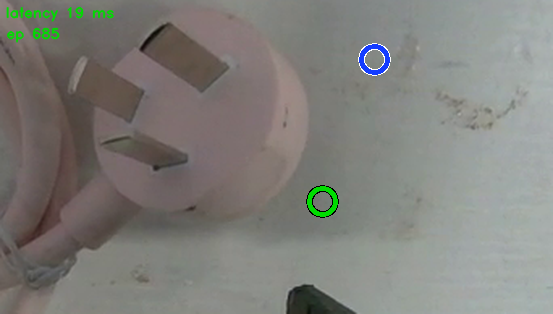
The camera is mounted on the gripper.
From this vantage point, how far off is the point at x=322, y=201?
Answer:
The scene depth at the point at x=322, y=201 is 16.6 cm.
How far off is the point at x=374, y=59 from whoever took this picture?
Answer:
The distance between the lens and the point at x=374, y=59 is 15.1 cm.
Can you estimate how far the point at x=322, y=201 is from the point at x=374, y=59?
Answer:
The straight-line distance between the point at x=374, y=59 and the point at x=322, y=201 is 3.4 cm.
